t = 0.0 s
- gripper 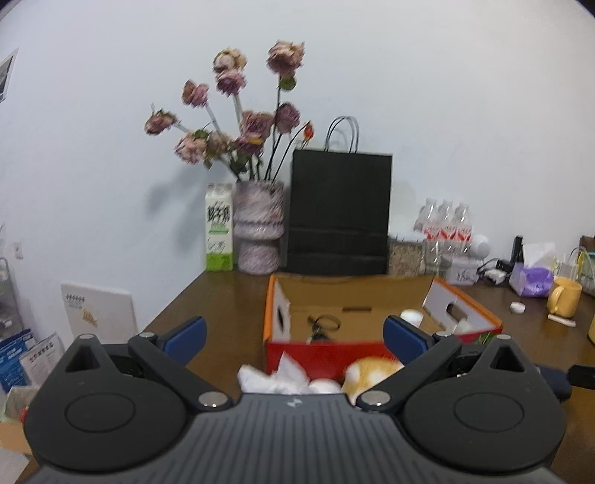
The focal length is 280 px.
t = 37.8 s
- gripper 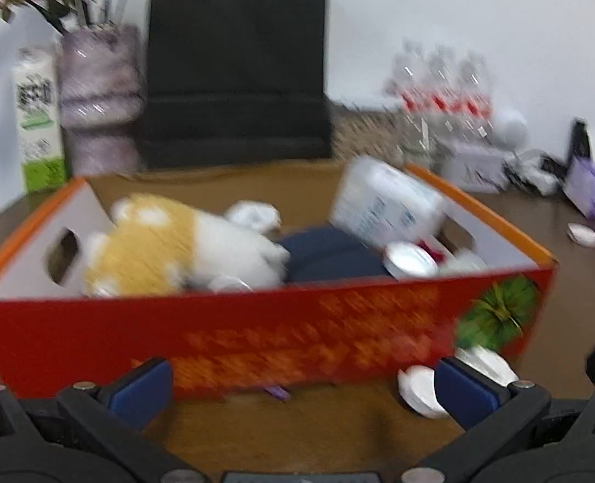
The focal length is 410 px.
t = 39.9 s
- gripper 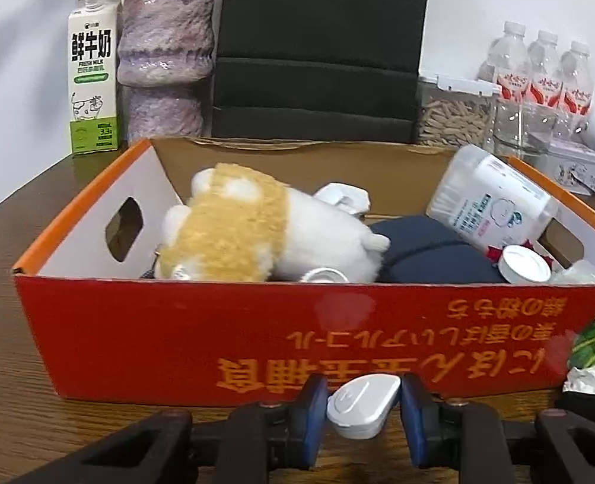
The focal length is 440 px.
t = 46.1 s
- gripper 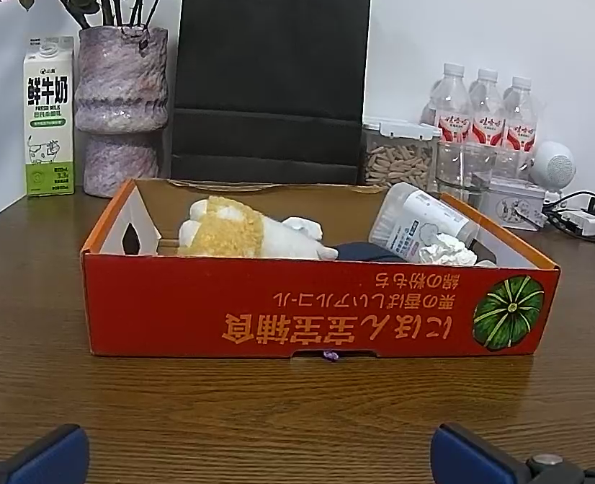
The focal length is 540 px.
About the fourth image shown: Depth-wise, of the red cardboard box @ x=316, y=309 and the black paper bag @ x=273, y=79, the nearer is the red cardboard box.
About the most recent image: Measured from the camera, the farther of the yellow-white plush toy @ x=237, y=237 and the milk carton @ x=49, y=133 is the milk carton.
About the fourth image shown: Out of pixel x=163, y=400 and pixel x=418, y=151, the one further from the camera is pixel x=418, y=151.
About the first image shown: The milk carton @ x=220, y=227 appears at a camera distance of 71.6 cm.
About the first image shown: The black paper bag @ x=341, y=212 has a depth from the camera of 68.5 cm.
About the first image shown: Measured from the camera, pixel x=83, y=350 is 7.1 cm away.
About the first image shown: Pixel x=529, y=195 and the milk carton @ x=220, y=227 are 107.6 cm apart.
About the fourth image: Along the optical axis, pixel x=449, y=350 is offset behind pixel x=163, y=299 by 4.8 cm.
